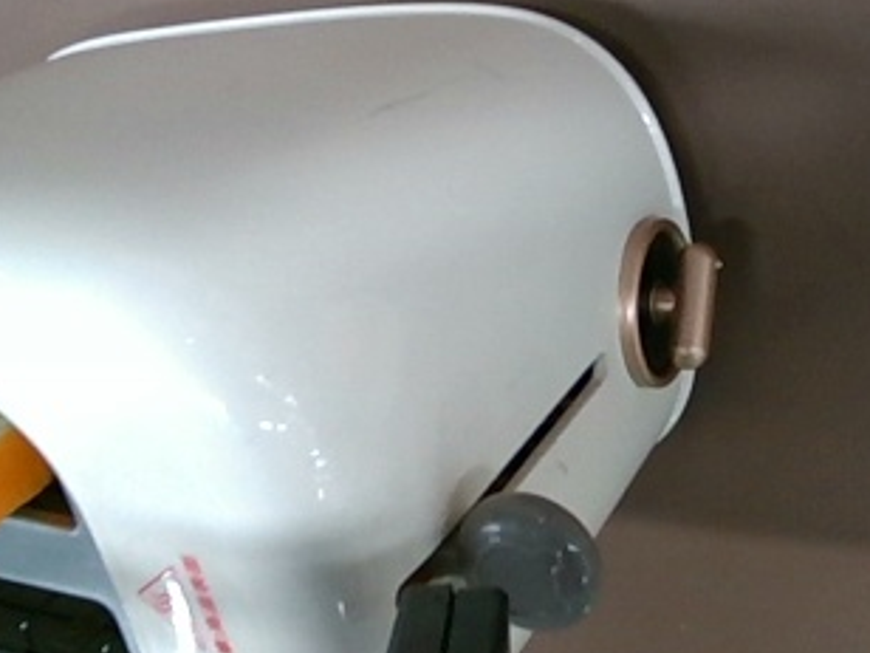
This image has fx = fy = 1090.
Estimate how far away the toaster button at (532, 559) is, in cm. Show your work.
True span ≈ 2.4 cm
Edge pixels: (476, 506), (587, 611)
Span in pixels = √((587 - 476)² + (611 - 506)²) = 153 px
Distance from the camera = focal length × true span / span in pixels = 1090 × 2.4 / 153 = 17.1 cm
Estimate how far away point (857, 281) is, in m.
0.275
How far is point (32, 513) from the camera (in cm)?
20.0
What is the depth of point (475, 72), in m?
0.240
